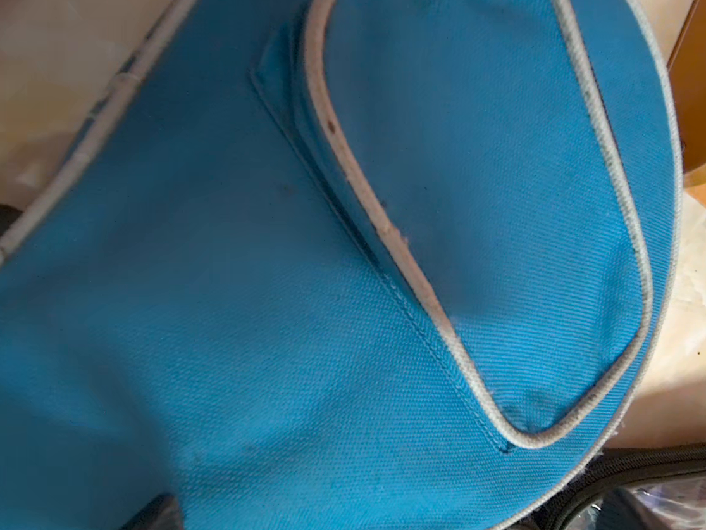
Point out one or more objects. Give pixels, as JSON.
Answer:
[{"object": "teal-blue cover", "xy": [310, 294]}]

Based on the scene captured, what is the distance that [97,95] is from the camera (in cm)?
12.4

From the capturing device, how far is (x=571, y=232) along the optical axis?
11.7 centimetres

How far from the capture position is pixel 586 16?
0.373 ft

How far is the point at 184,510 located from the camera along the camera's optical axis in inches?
3.82

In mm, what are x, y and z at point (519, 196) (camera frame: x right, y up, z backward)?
(45, 17, -110)

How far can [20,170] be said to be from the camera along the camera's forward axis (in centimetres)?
12.2

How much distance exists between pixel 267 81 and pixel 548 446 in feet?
0.40

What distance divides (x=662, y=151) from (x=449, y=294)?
86 millimetres

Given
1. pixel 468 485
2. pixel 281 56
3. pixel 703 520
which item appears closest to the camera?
pixel 281 56

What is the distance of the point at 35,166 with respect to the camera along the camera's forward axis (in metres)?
0.12

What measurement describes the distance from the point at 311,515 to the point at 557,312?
83 mm

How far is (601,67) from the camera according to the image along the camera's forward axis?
4.60 inches

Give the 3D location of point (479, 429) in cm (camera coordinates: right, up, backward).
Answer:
(3.6, -4.3, -11.6)

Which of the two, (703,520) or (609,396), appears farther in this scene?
(703,520)

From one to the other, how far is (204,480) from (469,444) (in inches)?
2.69

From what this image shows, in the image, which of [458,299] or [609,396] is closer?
[458,299]

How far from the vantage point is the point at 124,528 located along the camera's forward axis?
0.281 ft
